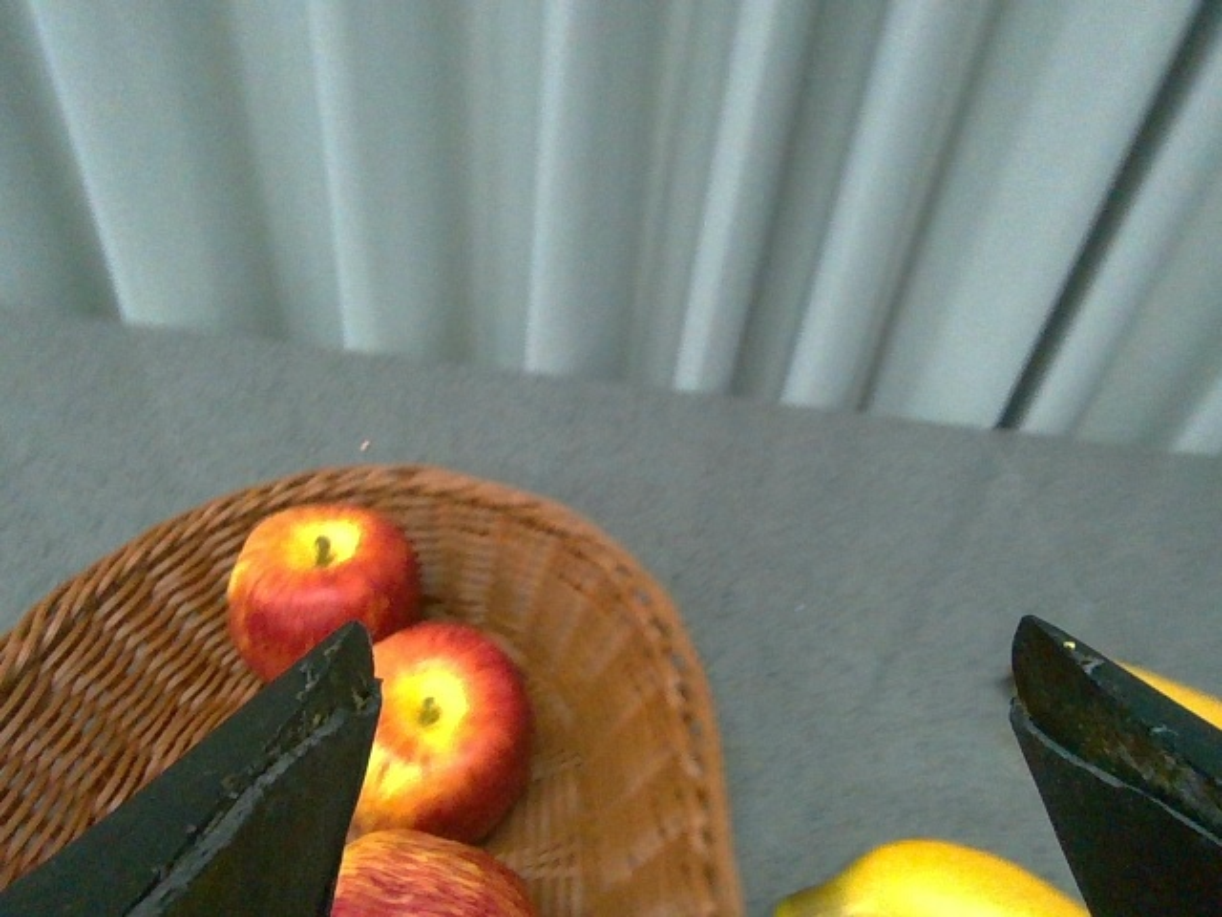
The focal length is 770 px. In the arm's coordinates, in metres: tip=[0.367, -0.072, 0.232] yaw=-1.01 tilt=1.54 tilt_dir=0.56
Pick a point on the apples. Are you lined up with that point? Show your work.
Apples: pixel (321, 572)
Where the gripper would land if lowered straight down: below the picture
Offset right in the picture ≈ -0.097 m
Offset up in the picture ≈ 0.134 m
Picture right, in the arm's axes = (cos(yaw), sin(yaw)) = (cos(-1.01), sin(-1.01)) = (0.532, -0.847)
Picture up, in the arm's axes = (-sin(yaw), cos(yaw)) = (0.847, 0.532)
Move = offset right * picture right + offset up * picture up = -0.097 * (0.532, -0.847) + 0.134 * (0.847, 0.532) = (0.062, 0.153) m
New position = tip + move = (0.367, -0.072) + (0.062, 0.153) = (0.429, 0.081) m
Distance to move = sqrt(0.062^2 + 0.153^2) = 0.165 m
Lined up (within 0.02 m)? 0.165 >= 0.02, so no
